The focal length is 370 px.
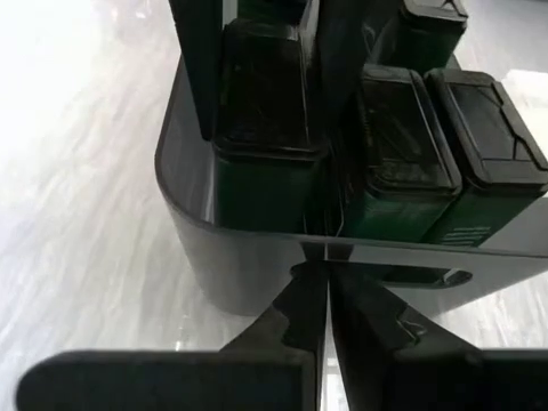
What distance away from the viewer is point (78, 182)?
197 millimetres

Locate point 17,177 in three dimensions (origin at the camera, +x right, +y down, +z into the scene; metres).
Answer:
(-0.130, -0.014, 0.194)

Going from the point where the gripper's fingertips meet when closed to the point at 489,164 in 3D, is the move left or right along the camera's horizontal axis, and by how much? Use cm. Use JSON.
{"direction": "right", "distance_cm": 5.1}

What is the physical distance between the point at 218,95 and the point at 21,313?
127 mm

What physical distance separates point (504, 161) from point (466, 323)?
3.84 inches

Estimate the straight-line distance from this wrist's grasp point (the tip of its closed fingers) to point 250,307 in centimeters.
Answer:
4.4

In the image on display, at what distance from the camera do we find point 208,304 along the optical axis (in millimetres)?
168

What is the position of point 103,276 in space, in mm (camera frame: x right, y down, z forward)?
(-76, 32, 170)

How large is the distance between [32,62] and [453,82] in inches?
9.89

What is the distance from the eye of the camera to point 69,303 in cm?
16.2

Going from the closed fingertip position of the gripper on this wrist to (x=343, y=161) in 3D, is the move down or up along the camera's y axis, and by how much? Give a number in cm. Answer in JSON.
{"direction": "up", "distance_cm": 3.4}

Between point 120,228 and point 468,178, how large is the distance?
0.155 meters

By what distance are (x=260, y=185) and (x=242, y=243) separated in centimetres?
1.8

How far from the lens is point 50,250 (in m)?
0.174

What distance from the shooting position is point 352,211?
11.2cm

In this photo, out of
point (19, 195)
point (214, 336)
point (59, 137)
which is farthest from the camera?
point (59, 137)

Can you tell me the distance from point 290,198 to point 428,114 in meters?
0.058

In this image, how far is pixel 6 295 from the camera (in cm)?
16.1

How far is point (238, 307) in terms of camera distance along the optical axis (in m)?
0.145

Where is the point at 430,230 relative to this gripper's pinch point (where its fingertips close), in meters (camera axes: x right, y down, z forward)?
(0.036, -0.012, 0.010)

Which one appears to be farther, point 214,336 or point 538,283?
point 538,283

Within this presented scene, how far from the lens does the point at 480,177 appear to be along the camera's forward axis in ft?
0.357

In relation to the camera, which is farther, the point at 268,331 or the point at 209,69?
the point at 209,69

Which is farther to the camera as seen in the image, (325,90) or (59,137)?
(59,137)

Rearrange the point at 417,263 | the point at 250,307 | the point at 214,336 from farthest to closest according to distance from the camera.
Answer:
the point at 214,336 > the point at 250,307 > the point at 417,263

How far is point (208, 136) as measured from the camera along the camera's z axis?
0.380 feet

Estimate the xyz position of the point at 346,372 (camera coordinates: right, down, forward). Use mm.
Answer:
(17, 38, 84)
